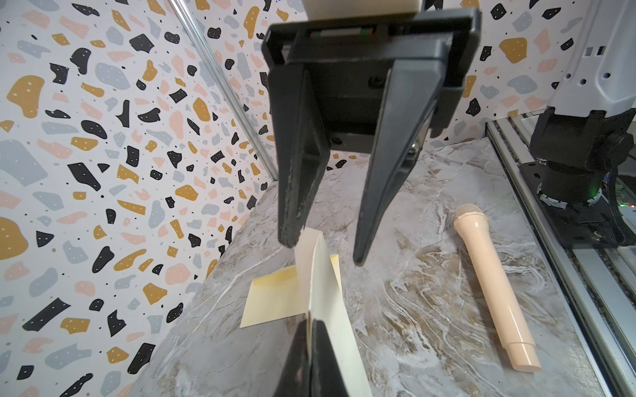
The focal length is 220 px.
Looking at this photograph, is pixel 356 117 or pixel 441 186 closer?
pixel 356 117

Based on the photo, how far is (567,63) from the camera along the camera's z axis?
19.76 inches

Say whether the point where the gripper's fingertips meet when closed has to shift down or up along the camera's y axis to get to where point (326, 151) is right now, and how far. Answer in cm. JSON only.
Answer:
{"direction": "up", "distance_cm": 8.7}

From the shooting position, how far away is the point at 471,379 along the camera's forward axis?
263 millimetres

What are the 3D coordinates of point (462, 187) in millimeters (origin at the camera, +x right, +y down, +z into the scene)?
(324, -43, 482)

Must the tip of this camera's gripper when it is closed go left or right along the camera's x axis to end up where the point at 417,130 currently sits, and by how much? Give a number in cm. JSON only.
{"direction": "right", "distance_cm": 4.2}

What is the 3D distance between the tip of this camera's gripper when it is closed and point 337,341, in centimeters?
4.2

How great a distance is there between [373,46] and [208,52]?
0.804 metres

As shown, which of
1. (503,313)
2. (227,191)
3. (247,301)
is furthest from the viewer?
(227,191)

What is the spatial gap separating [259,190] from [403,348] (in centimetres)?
70.2

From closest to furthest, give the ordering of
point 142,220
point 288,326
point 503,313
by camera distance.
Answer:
point 503,313, point 288,326, point 142,220

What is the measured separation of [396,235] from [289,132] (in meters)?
0.408

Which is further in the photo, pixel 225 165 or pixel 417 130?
pixel 225 165

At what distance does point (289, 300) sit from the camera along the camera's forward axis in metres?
0.451

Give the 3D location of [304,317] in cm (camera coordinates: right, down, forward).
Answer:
(-1.5, 18.0, 39.6)

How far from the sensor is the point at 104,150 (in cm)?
47.8

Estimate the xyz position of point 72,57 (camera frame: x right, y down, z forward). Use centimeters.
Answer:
(-48.6, -28.8, 44.8)

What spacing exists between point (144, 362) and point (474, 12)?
725 millimetres

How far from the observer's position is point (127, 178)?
507mm

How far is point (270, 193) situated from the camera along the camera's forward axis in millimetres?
831

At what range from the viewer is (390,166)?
0.295ft

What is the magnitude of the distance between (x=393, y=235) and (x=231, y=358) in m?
0.383

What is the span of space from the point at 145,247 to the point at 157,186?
5.59 inches

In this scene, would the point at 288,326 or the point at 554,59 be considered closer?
the point at 288,326

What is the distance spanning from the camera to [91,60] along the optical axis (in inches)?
18.62

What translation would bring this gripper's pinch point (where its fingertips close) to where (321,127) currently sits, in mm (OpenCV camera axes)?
(6, -97, 42)

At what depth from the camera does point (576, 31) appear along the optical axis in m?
0.471
